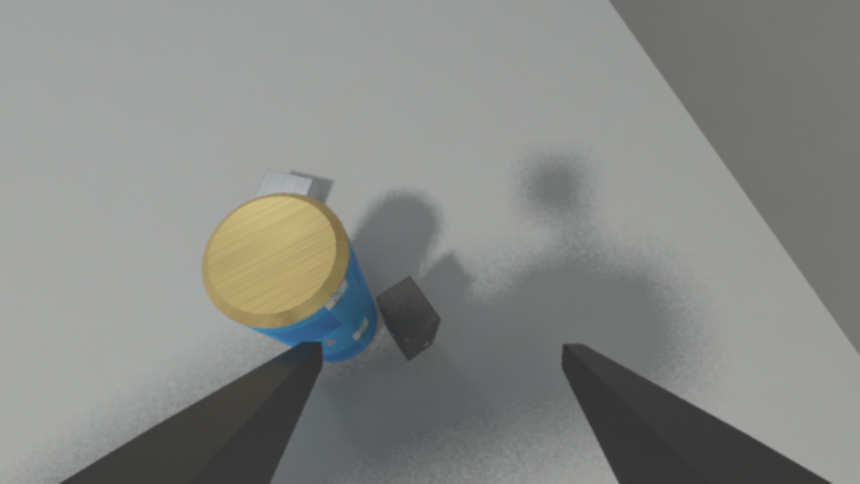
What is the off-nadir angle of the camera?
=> 22 degrees
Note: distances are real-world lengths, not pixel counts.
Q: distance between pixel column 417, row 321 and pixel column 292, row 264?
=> 2.6 inches
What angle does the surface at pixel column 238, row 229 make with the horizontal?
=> 0 degrees
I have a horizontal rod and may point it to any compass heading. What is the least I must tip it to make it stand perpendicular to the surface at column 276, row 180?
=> 90 degrees
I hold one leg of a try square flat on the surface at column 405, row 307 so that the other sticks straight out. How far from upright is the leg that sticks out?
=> 0 degrees
